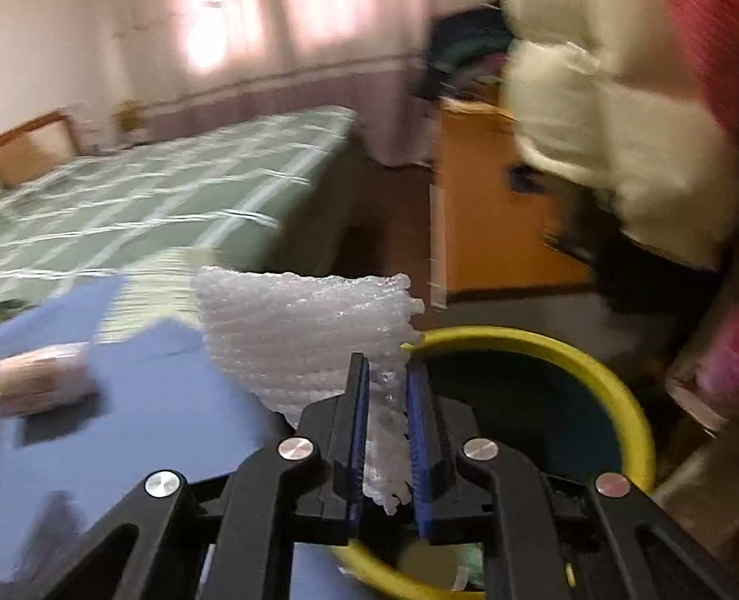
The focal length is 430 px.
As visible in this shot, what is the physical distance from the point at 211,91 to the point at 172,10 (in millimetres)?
765

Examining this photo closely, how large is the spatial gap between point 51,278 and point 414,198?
2.050 meters

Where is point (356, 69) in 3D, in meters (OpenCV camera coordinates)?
(-0.100, -1.550, 2.586)

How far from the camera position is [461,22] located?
2103mm

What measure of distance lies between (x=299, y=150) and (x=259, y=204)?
483 mm

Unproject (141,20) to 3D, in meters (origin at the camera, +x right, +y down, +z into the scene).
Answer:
(-1.836, -2.142, 2.466)

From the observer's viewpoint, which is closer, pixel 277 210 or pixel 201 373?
pixel 201 373

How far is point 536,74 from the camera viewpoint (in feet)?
0.991

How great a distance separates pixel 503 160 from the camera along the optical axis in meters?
1.073

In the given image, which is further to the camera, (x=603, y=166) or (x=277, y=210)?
(x=277, y=210)

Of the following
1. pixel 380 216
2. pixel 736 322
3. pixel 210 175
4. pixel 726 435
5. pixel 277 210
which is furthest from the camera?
pixel 380 216

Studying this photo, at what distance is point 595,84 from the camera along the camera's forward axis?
9.79 inches

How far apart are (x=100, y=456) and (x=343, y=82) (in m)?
2.867

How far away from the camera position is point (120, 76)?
2.741 metres

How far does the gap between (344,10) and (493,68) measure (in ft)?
4.329

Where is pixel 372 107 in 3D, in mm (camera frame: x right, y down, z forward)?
(12, -1290, 2672)

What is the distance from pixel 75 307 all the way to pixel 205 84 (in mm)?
3043

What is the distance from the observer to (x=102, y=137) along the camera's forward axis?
9.101 feet

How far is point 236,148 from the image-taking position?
168.9 cm

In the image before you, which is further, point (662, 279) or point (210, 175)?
point (210, 175)

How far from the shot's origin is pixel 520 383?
34.4 cm

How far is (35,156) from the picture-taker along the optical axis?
196.3 centimetres

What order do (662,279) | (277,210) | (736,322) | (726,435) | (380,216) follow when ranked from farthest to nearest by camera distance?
(380,216) → (277,210) → (662,279) → (726,435) → (736,322)
